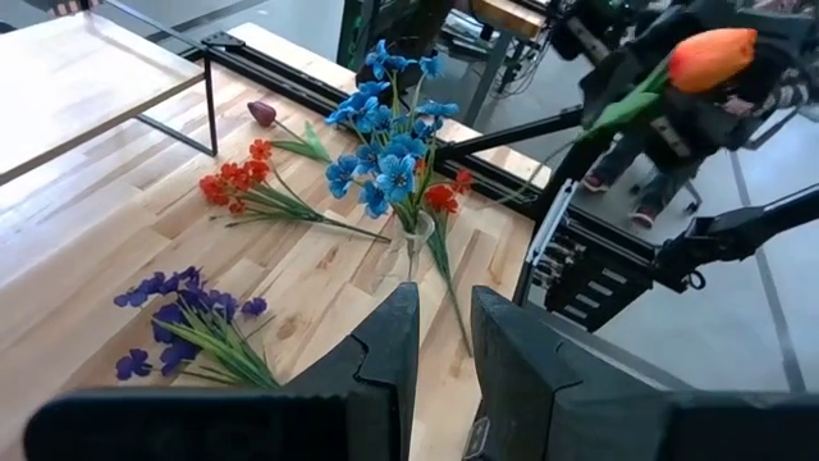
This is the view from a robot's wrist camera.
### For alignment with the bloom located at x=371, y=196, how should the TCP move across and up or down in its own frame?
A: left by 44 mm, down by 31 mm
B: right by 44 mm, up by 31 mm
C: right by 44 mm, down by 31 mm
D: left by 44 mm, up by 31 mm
A

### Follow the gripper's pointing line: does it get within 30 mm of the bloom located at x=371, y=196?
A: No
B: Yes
A

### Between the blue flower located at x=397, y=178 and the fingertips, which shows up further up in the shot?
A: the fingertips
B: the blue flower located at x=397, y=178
B

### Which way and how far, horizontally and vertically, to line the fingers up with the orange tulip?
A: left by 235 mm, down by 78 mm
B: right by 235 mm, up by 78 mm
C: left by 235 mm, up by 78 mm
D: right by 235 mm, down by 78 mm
B

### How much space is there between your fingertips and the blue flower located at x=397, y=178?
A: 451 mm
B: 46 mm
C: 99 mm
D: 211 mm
D

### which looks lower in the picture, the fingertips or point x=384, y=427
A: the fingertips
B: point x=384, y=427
B

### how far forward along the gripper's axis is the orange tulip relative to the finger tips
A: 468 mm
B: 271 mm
B

